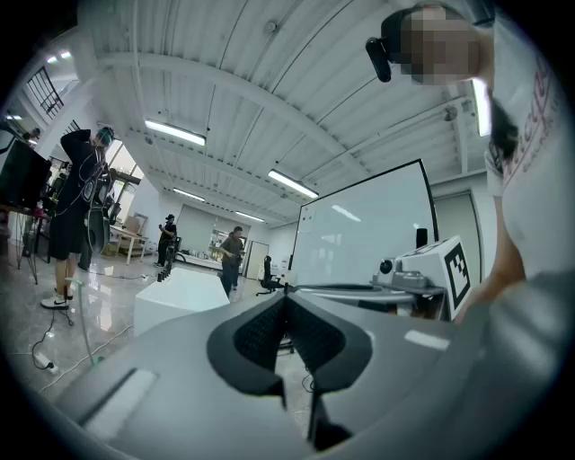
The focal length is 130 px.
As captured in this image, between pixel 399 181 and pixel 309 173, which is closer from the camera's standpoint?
pixel 399 181

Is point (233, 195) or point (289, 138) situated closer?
point (289, 138)

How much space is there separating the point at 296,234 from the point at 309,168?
162.5cm

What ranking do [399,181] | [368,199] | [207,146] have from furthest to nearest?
1. [207,146]
2. [368,199]
3. [399,181]

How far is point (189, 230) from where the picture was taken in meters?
4.57

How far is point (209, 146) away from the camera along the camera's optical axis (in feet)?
7.19

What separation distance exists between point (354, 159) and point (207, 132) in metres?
2.50

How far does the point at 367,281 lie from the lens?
67.0cm

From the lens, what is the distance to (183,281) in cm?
126.8

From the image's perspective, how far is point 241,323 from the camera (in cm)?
7.1

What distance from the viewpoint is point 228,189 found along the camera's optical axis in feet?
12.57

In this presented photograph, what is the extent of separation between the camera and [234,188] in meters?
3.72

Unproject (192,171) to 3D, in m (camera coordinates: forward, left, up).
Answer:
(3.113, 2.503, 1.611)

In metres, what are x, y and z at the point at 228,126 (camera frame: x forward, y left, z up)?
(1.721, 0.873, 1.621)

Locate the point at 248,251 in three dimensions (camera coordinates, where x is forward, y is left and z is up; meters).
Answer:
(5.029, 1.386, -0.792)

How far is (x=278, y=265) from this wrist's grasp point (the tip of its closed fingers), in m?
4.95

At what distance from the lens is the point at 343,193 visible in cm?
100.9

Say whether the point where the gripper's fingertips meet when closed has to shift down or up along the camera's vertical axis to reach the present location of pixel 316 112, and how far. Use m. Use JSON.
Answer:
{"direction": "up", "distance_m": 1.510}

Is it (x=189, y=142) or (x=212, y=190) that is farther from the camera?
(x=212, y=190)

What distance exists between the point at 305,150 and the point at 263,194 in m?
2.04

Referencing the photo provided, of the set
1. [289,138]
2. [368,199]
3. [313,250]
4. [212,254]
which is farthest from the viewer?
[212,254]

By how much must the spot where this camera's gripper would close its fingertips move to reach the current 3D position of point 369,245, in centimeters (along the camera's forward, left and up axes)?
(61.5, -49.2, -3.8)

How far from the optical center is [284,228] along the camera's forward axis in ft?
17.35

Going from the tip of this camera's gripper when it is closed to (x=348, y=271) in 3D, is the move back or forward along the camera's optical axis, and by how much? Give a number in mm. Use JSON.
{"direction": "forward", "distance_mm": 689}

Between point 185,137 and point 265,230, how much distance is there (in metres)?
4.02

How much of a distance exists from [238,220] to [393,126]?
5.11m

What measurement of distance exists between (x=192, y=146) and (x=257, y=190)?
6.215ft
